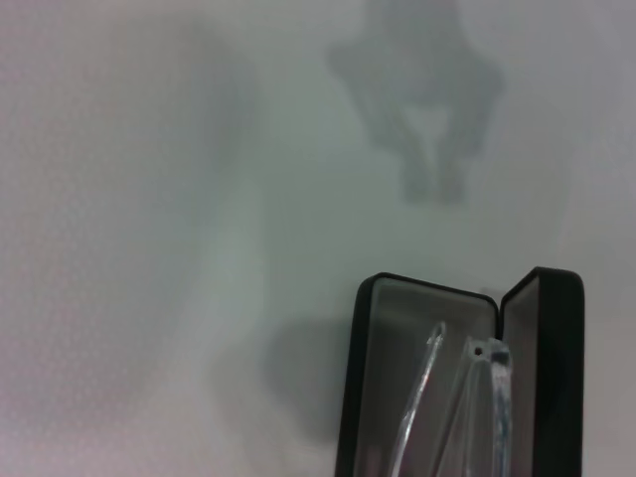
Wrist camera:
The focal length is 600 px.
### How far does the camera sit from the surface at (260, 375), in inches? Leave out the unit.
9.9

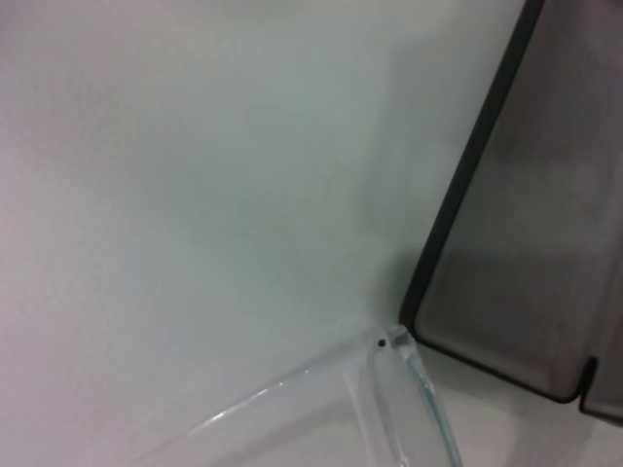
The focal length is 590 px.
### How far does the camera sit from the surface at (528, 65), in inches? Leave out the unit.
8.6

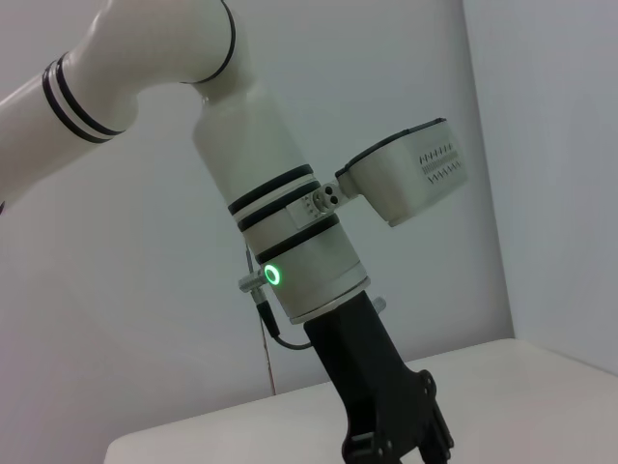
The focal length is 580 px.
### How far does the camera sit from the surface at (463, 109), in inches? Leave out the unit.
32.7

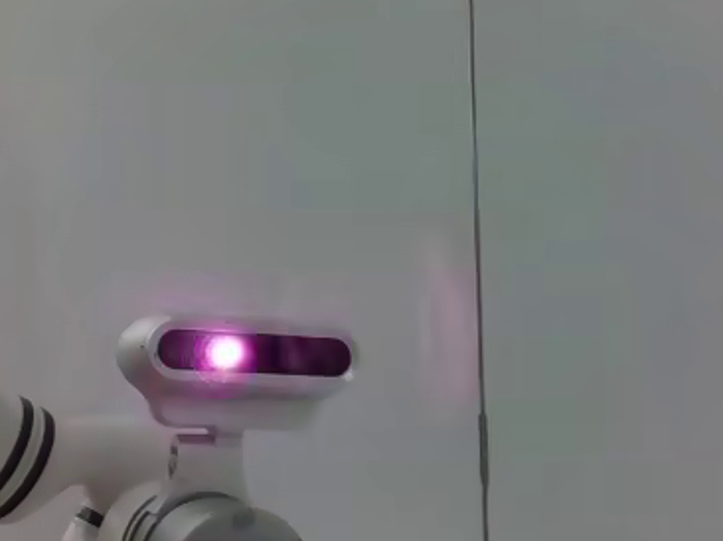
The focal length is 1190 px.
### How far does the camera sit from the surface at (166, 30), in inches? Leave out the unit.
30.3

